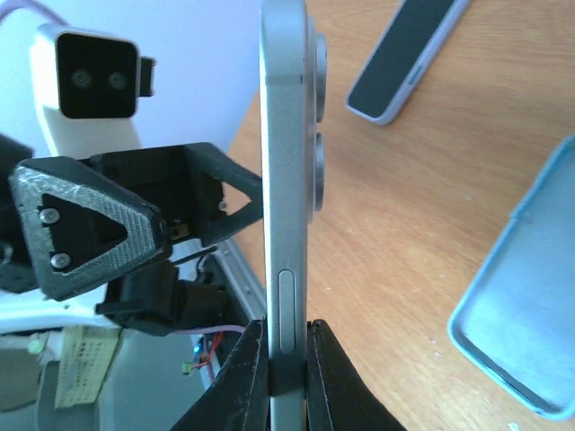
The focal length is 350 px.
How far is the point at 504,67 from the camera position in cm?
26.3

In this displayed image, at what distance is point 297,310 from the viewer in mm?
64

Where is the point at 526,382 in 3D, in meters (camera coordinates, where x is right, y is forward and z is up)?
(0.136, 0.197, -0.095)

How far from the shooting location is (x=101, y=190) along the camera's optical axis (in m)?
0.136

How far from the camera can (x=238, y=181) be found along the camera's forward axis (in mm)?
191

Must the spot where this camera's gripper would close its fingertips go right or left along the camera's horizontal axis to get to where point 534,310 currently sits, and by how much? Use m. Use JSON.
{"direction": "right", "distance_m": 0.145}

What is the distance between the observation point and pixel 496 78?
0.266 metres

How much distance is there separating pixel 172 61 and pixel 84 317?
44.3cm

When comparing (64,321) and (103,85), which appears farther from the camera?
(64,321)

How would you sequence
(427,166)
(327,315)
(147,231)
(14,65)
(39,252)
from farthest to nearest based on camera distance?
1. (14,65)
2. (327,315)
3. (427,166)
4. (39,252)
5. (147,231)

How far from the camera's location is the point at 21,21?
0.505 metres

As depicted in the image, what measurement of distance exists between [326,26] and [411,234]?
0.347 meters

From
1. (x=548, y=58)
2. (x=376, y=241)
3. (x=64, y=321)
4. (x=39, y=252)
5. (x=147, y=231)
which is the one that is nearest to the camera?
(x=147, y=231)

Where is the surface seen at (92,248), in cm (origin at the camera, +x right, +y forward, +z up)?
(-9.1, 16.6, -1.7)

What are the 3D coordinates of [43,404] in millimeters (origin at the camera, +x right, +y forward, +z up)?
(-570, 826, -453)

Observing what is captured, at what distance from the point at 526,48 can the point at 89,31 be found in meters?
0.286

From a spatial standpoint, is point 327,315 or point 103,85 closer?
point 103,85

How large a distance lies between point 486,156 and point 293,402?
0.811ft

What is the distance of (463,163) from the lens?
0.882ft

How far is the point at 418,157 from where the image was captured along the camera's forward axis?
30.5 centimetres

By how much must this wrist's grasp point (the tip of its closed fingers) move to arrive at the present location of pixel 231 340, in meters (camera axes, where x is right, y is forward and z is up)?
(-0.067, 0.342, -0.125)

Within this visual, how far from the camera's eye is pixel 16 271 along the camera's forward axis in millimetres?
265

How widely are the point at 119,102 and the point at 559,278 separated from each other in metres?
0.268

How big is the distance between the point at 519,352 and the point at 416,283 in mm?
82

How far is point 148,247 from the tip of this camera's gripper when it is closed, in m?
0.064

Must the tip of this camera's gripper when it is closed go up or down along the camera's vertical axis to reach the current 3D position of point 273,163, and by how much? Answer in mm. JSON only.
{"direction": "up", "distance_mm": 42}

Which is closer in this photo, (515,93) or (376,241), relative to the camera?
(515,93)
